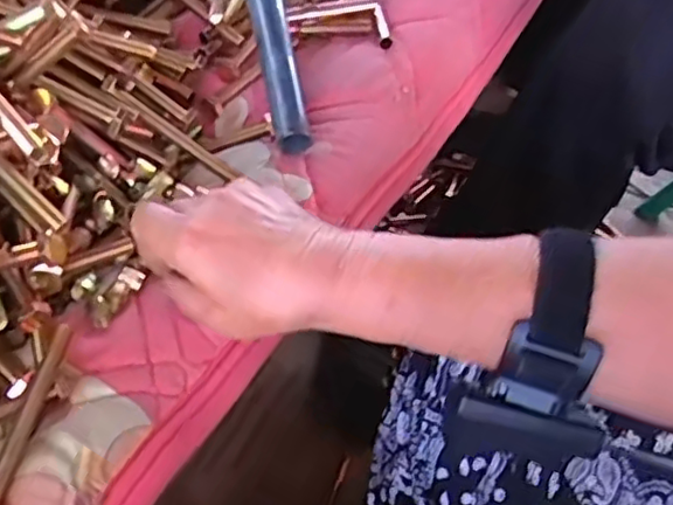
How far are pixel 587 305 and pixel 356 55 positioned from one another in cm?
31.9

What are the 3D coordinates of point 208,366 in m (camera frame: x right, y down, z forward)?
(-0.066, 0.059, 0.362)

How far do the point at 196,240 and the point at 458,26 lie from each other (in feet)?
1.343

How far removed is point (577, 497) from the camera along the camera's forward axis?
398 mm

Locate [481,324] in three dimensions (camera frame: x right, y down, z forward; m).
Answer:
(0.060, 0.032, 0.320)

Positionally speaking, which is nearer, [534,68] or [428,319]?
[428,319]

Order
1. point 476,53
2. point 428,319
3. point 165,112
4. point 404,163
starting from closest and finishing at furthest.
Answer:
point 428,319 → point 165,112 → point 404,163 → point 476,53

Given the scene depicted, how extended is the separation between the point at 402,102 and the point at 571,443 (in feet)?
0.948

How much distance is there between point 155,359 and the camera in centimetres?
35.6

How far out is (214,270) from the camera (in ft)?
1.084

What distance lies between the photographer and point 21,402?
0.311 m

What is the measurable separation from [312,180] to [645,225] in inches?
36.95

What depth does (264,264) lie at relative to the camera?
326 millimetres

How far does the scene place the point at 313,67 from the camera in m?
0.544

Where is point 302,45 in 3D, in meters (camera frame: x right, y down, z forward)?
(-0.029, -0.156, 0.563)

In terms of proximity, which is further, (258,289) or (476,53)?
(476,53)

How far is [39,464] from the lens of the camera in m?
0.297

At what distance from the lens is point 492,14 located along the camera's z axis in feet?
2.256

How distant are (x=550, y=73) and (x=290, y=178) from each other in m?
0.540

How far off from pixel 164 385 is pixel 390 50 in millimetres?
341

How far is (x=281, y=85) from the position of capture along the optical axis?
1.597 feet

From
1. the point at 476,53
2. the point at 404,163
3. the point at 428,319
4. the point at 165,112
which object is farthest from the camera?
the point at 476,53

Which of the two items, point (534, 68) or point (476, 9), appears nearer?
point (476, 9)
